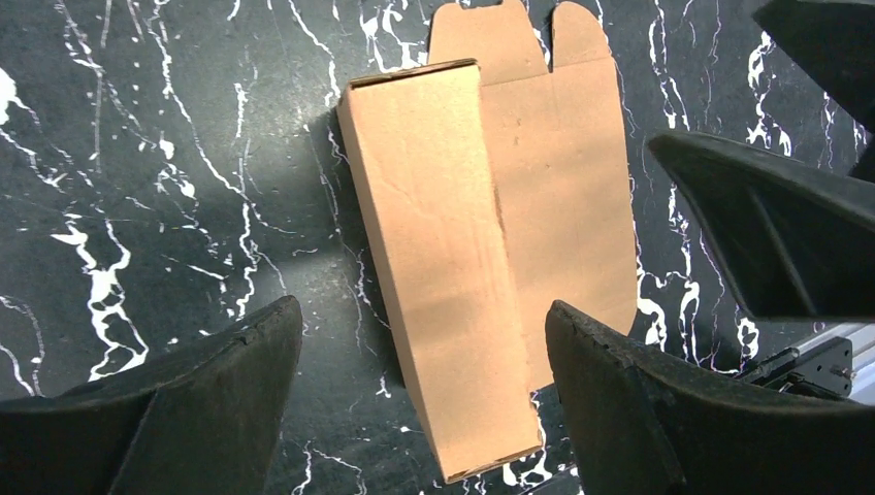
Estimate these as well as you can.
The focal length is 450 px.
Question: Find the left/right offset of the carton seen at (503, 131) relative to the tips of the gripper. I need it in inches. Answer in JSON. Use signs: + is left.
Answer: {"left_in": -1.9}

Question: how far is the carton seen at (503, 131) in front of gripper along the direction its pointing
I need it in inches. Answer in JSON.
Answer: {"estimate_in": 6.2}

